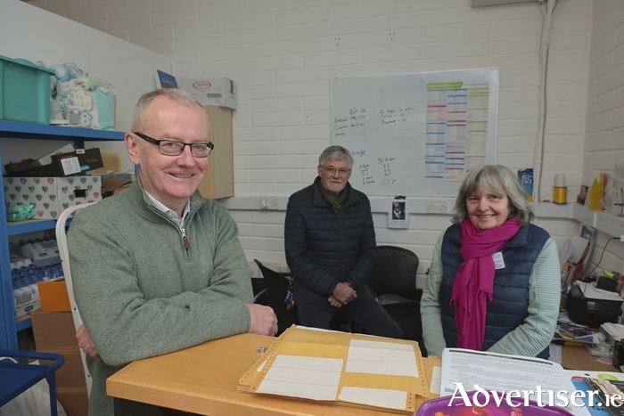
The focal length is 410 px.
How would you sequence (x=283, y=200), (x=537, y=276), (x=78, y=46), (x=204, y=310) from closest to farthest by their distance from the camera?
(x=204, y=310) → (x=537, y=276) → (x=78, y=46) → (x=283, y=200)

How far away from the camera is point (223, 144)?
3469 millimetres

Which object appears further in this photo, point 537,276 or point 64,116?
point 64,116

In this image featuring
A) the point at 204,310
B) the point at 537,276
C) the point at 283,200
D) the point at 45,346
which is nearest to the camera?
the point at 204,310

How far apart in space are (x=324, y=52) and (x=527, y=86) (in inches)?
61.6

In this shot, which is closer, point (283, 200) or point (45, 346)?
point (45, 346)

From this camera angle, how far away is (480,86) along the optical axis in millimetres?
3016

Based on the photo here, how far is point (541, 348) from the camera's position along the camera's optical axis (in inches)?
62.0

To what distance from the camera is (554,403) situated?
2.57 feet

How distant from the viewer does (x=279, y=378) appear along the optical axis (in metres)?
0.84

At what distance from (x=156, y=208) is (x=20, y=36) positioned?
1.94 metres

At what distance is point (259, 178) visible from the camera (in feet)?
11.8

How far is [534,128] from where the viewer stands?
9.69 feet

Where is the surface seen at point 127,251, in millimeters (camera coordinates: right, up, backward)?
(-518, -123, -1143)

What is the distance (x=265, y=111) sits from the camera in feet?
11.5

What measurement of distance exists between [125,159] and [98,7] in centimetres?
171

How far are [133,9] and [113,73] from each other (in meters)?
1.05

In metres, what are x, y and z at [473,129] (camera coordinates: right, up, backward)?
(1.22, 0.59, -3.05)

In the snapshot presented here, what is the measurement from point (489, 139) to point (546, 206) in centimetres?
62

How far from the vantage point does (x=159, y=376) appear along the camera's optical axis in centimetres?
90

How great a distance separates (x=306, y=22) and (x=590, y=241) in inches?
103

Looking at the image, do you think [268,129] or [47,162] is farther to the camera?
[268,129]

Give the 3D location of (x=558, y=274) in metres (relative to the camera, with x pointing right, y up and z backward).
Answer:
(0.96, -0.26, -1.58)
